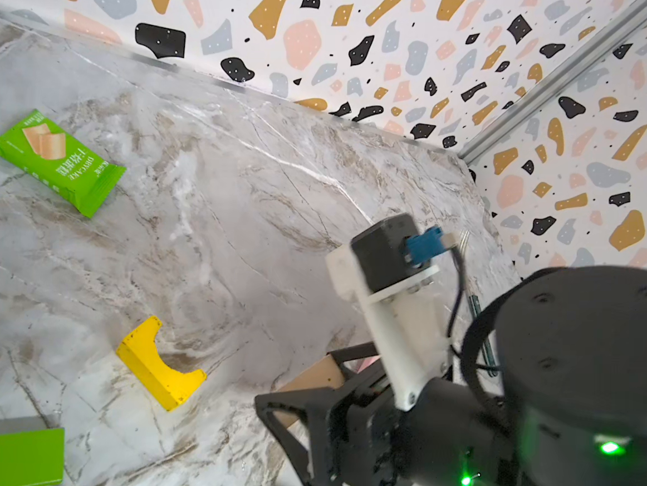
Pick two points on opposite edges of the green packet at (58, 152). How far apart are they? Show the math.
True span ≈ 4.4 cm
Edge pixels: (41, 180), (70, 135)
Apparent span = √((70 - 41)² + (180 - 135)²) = 54 px
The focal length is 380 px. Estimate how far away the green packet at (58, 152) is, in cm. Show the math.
Distance from the camera = focal length · true span / apparent span = 380 · 4.4 / 54 = 31.0 cm
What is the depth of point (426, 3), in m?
0.490
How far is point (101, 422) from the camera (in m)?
0.255
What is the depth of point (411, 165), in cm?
64.6
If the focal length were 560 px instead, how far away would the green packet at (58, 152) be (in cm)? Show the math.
Distance from the camera = focal length · true span / apparent span = 560 · 4.4 / 54 = 45.6 cm
